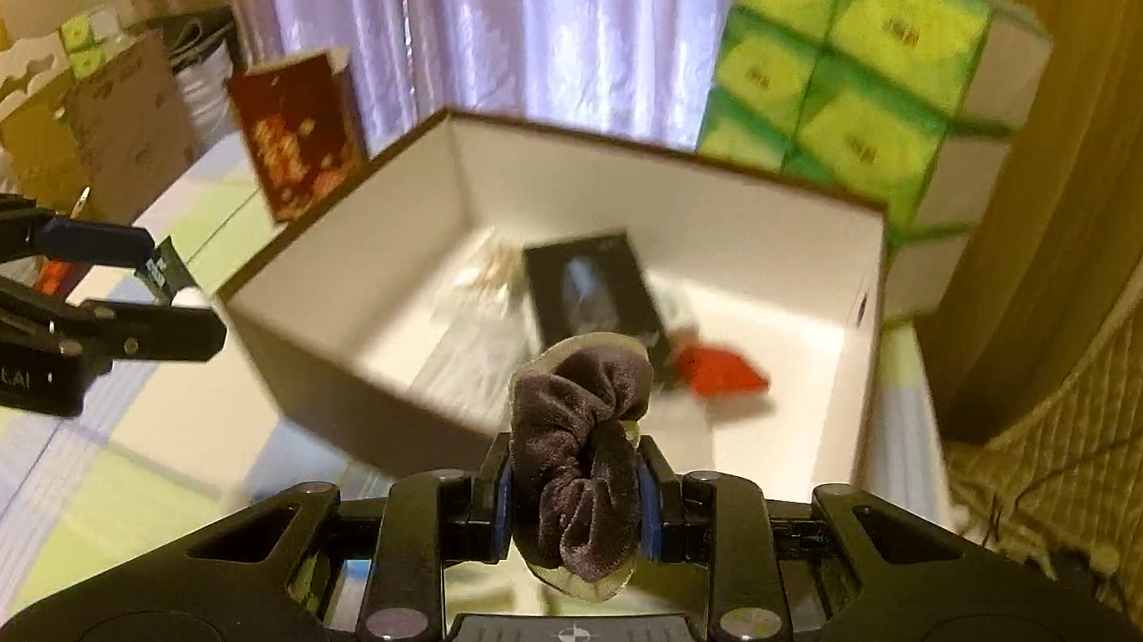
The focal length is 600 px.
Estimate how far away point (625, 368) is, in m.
0.136
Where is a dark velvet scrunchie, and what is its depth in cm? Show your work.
Location: (572, 451)
Edges: (510, 456), (636, 467)
Apparent size = √((636 - 510)² + (467 - 456)²) = 126 px
Real size ≈ 2.5 cm
Depth = focal length · real size / apparent size = 600 · 2.5 / 126 = 11.9 cm
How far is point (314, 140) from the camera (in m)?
0.486
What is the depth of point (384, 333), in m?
0.441
